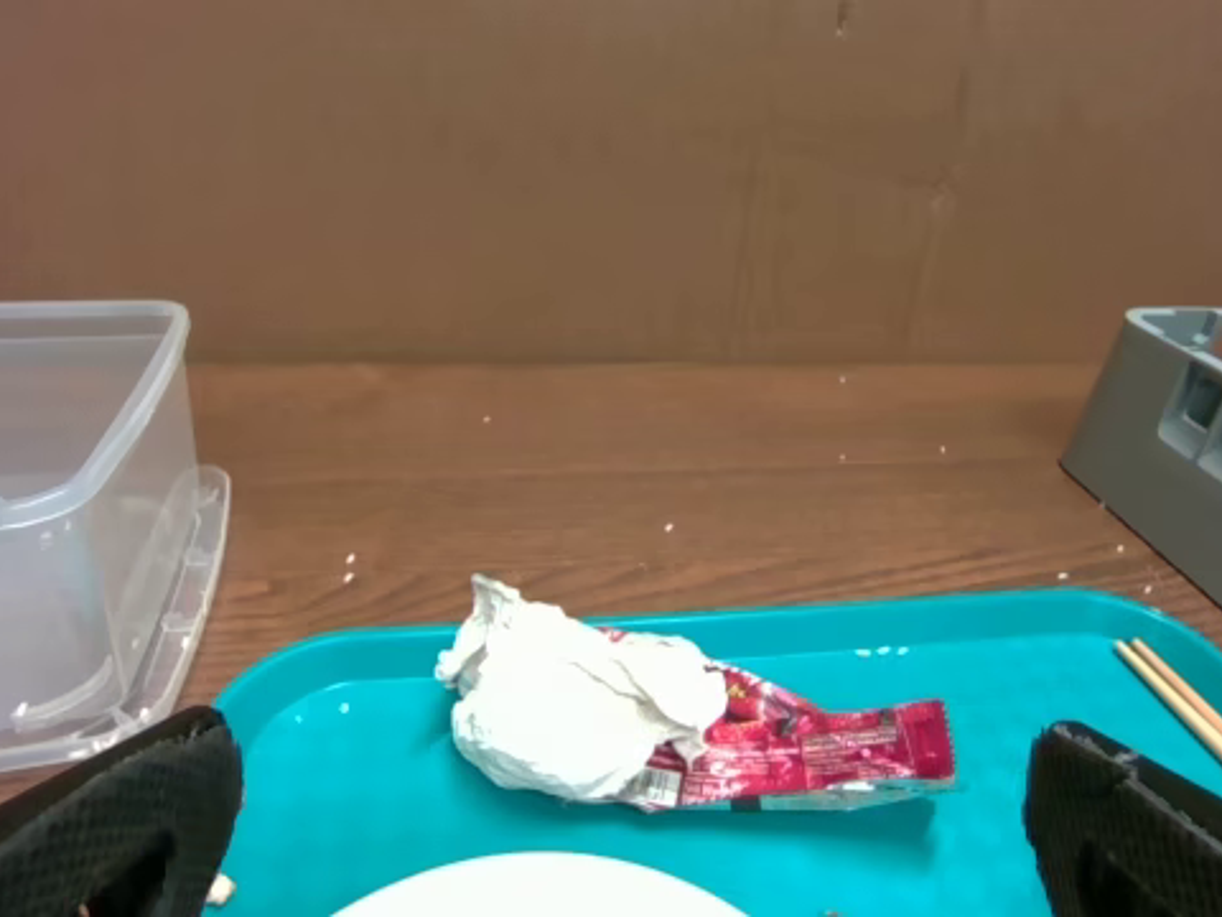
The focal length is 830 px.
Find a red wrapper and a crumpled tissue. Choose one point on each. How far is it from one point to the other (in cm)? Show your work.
Red wrapper: pixel (826, 747), depth ≈ 28.0 cm
Crumpled tissue: pixel (571, 701), depth ≈ 27.2 cm
Offset across the image ≈ 8.7 cm
Depth offset = 28.0 − 27.2 = 0.8 cm
Total distance = √(offset across the image² + depth offset²) = √(8.7² + 0.8²) = 8.7 cm
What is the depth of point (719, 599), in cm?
39.1
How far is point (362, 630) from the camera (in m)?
0.324
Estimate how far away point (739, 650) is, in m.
0.350
